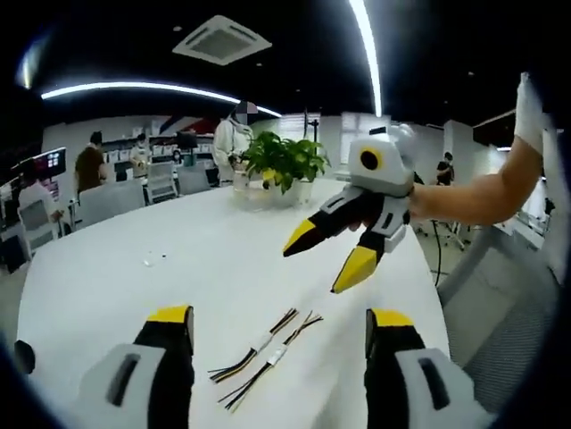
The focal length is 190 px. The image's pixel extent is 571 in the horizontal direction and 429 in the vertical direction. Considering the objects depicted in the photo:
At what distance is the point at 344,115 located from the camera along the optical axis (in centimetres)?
451.5

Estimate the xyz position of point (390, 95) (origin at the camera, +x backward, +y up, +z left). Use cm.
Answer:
(-303.3, 285.0, -243.0)

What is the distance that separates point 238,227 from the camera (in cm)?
58.7

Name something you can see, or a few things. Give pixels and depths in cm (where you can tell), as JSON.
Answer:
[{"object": "white connector", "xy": [277, 357], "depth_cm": 18.4}, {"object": "potted plant", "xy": [284, 161], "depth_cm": 72.6}, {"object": "white table", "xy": [117, 287]}]

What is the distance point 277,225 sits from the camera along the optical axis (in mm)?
606

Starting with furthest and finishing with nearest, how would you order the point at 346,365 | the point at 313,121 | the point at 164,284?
the point at 313,121, the point at 164,284, the point at 346,365

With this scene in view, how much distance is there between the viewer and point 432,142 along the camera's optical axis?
3476mm

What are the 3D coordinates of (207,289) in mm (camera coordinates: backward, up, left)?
(-301, -120, 134)

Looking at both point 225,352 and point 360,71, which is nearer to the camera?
point 225,352

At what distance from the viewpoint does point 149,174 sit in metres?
2.222

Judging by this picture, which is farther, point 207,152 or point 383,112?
point 207,152

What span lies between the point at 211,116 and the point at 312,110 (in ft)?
10.691

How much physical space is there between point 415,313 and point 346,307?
12.7cm

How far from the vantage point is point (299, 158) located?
723 millimetres

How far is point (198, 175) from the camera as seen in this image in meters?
2.557

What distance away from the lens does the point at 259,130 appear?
571.6cm

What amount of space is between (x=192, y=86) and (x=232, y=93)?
112.8cm

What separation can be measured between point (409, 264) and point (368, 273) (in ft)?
1.049
